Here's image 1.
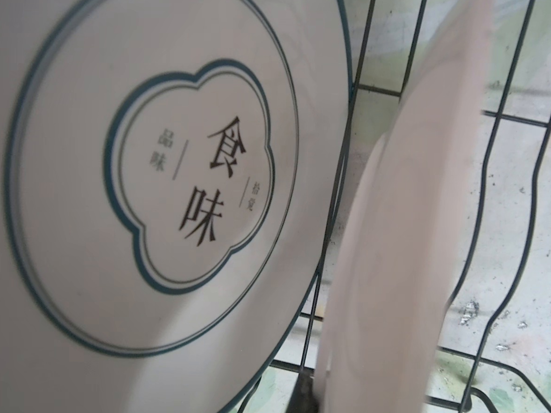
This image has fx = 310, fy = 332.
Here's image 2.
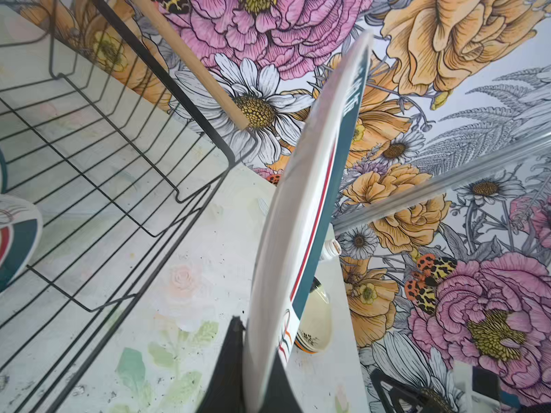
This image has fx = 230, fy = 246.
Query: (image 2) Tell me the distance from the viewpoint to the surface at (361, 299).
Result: ~814 mm
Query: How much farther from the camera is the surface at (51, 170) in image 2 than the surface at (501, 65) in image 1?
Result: 117 mm
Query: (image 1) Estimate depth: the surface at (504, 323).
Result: ~189 mm
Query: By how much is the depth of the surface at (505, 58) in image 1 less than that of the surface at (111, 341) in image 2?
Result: 109 mm
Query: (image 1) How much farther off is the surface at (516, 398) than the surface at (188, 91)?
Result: ~98 mm
